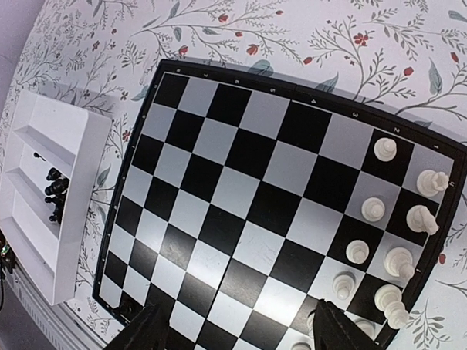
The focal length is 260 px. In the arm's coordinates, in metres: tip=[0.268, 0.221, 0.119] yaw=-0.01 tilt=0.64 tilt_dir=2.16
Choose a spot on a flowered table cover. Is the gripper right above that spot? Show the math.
Flowered table cover: at (402, 57)
Where the gripper would land: (288, 264)
Error right in the picture ≈ 0.102 m
Error up in the picture ≈ 0.155 m
Picture right, in the arm's axes = (cos(yaw), sin(yaw)) = (cos(-0.01), sin(-0.01)) = (1.000, -0.010)
Picture up, in the arm's axes = (-sin(yaw), cos(yaw)) = (0.010, 1.000)
Move = error right × picture right + error up × picture up = 0.102 × (1.000, -0.010) + 0.155 × (0.010, 1.000) = (0.104, 0.154) m
New position = tip + move = (0.268, 0.221) + (0.104, 0.154) = (0.372, 0.375) m
Distance to move = √(0.104² + 0.154²) = 0.186 m
Lined up (within 0.02 m)? 0.186 ≥ 0.02, so no
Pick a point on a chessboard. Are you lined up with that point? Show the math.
Chessboard: at (252, 171)
Where the gripper would land: (288, 264)
Error right in the picture ≈ -0.026 m
Error up in the picture ≈ 0.068 m
Picture right, in the arm's axes = (cos(yaw), sin(yaw)) = (cos(-0.01), sin(-0.01)) = (1.000, -0.010)
Picture up, in the arm's axes = (-sin(yaw), cos(yaw)) = (0.010, 1.000)
Move = error right × picture right + error up × picture up = -0.026 × (1.000, -0.010) + 0.068 × (0.010, 1.000) = (-0.025, 0.068) m
New position = tip + move = (0.268, 0.221) + (-0.025, 0.068) = (0.243, 0.289) m
Distance to move = √((-0.025)² + 0.068²) = 0.072 m
Lined up (within 0.02 m)? 0.072 ≥ 0.02, so no
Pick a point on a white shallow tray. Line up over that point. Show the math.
White shallow tray: at (68, 134)
Where the gripper would land: (288, 264)
Error right in the picture ≈ -0.296 m
Error up in the picture ≈ 0.143 m
Picture right, in the arm's axes = (cos(yaw), sin(yaw)) = (cos(-0.01), sin(-0.01)) = (1.000, -0.010)
Picture up, in the arm's axes = (-sin(yaw), cos(yaw)) = (0.010, 1.000)
Move = error right × picture right + error up × picture up = -0.296 × (1.000, -0.010) + 0.143 × (0.010, 1.000) = (-0.295, 0.146) m
New position = tip + move = (0.268, 0.221) + (-0.295, 0.146) = (-0.027, 0.367) m
Distance to move = √((-0.295)² + 0.146²) = 0.329 m
Already lined up (within 0.02 m)? 0.329 ≥ 0.02, so no
